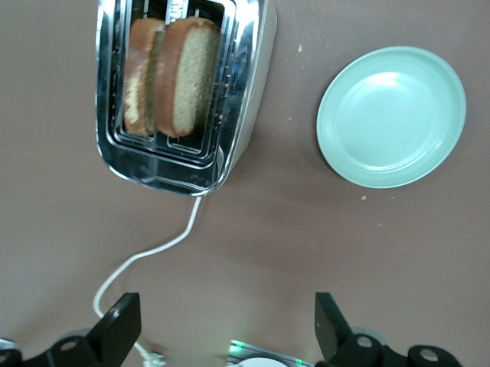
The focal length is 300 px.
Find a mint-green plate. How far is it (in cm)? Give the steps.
Pixel: (392, 112)
Edges: (361, 57), (421, 176)
Span in pixels = √((421 - 361)² + (176 - 57)²) = 133 px
True span ≈ 19.8 cm
Distance from the camera = focal length · true span / span in pixels = 300 · 19.8 / 133 = 44.7 cm
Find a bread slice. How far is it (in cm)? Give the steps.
Pixel: (187, 57)
Edges: (177, 136), (191, 17)
Span in pixels = √((191 - 177)² + (136 - 17)²) = 120 px
True span ≈ 10.2 cm
Distance from the camera = focal length · true span / span in pixels = 300 · 10.2 / 120 = 25.5 cm
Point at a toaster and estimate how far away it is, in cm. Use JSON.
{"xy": [193, 164], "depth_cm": 31.4}
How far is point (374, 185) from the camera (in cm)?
45.9
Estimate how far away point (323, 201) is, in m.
0.500
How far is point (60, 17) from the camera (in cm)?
45.0
